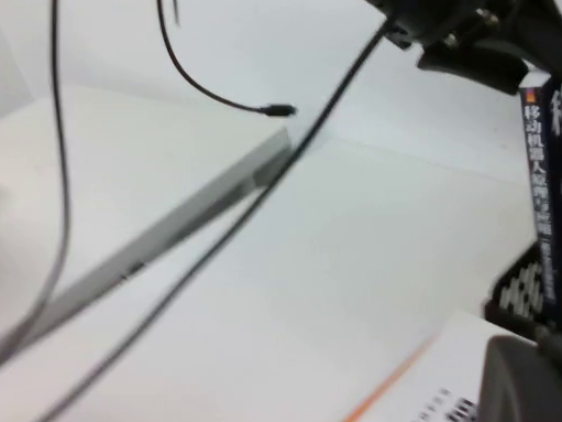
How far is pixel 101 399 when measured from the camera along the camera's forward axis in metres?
0.623

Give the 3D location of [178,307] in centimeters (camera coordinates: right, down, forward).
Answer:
(-10.7, 10.2, 69.9)

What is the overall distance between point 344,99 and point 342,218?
0.606ft

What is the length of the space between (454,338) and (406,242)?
9.05 inches

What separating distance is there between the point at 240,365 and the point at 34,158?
0.687 metres

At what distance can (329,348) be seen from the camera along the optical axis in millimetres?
607

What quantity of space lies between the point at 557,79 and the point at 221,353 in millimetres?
379

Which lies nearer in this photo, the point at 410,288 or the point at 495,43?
the point at 495,43

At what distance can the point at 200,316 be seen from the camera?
2.234 ft

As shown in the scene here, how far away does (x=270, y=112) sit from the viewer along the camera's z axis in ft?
3.258

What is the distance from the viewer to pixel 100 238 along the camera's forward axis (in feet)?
2.893

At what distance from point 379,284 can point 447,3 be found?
1.085 feet

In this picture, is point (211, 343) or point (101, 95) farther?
point (101, 95)

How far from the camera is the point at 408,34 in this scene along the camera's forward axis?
0.419m

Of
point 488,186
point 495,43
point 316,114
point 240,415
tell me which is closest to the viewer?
point 495,43

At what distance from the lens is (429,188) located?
29.87 inches

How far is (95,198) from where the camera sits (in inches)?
38.27

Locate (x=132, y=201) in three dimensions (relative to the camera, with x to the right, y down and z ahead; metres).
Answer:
(-0.211, -0.014, 0.945)

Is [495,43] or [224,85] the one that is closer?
[495,43]

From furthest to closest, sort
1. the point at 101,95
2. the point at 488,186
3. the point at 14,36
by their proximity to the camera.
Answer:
the point at 14,36 → the point at 101,95 → the point at 488,186

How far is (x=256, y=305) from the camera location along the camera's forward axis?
675 millimetres

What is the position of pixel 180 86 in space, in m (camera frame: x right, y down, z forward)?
(-0.179, -0.223, 1.189)

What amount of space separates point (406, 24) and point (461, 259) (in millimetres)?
315
